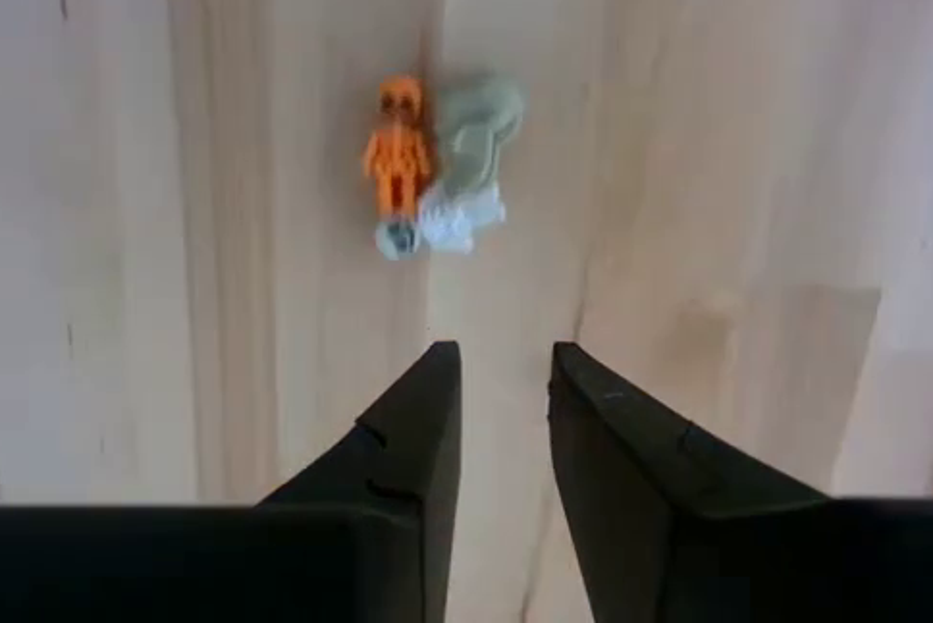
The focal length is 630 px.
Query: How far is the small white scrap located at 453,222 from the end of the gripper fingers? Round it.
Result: 6 cm
